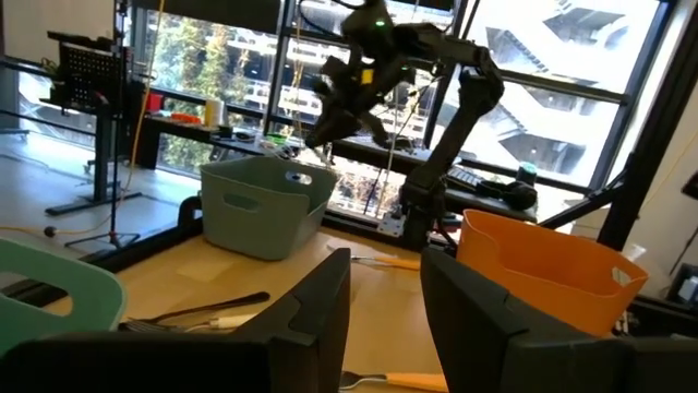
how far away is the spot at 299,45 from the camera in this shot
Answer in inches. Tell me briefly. Measured from the camera, the spot at 299,45 is 120.9 inches away.
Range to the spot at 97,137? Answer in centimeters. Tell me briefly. The spot at 97,137 appears at a camera distance of 251.7 centimeters.
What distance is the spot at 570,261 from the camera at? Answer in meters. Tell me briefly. Measured from the camera, the spot at 570,261 is 0.663 meters away.
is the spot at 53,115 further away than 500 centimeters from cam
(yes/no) No
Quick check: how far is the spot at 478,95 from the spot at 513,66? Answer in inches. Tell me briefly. From the spot at 478,95 to the spot at 513,66 it is 99.0 inches.
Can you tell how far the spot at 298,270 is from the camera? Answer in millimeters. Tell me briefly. Measured from the camera, the spot at 298,270 is 555 millimeters away.
